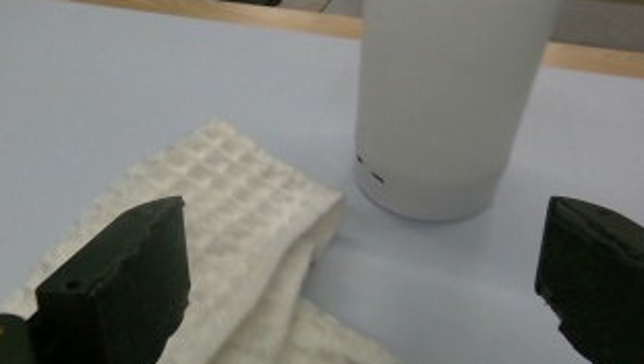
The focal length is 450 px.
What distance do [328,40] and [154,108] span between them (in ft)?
0.534

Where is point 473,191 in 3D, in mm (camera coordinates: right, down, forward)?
(77, 5, 228)

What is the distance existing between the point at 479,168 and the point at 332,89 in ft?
0.492

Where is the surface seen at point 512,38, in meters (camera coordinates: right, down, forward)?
(0.075, -0.057, 0.177)

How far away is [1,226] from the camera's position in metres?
0.241

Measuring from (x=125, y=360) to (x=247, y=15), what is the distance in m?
0.473

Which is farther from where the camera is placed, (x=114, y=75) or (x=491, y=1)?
(x=114, y=75)

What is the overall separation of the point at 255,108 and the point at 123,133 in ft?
0.294

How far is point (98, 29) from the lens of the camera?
424mm

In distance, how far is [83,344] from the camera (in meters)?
0.064

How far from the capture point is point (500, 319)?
0.639 feet

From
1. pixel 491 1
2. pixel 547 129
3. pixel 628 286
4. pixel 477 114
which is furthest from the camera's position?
pixel 547 129

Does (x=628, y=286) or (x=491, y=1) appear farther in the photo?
(x=491, y=1)

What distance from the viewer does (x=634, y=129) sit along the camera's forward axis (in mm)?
295

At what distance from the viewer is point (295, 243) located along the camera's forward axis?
0.191 metres

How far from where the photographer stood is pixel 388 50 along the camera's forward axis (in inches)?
7.61

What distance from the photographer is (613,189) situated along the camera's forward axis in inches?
9.99

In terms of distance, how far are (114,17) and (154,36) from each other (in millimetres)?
69

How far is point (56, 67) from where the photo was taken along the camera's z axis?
37.1 cm

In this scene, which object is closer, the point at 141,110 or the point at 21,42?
the point at 141,110

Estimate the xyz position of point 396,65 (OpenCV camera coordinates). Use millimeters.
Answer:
(32, -50, 194)

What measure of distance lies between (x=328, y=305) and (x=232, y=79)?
0.212m

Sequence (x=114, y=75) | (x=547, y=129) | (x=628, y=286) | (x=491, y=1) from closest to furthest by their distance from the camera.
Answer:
(x=628, y=286), (x=491, y=1), (x=547, y=129), (x=114, y=75)
